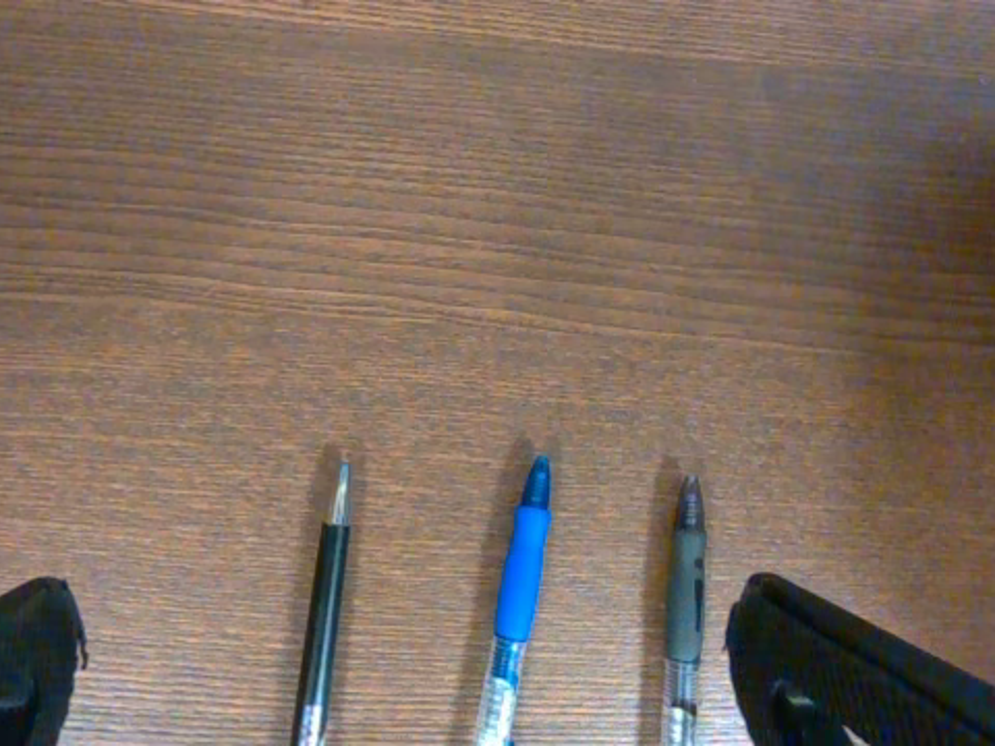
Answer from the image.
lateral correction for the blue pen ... 3.3 cm right
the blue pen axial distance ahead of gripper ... 8.6 cm
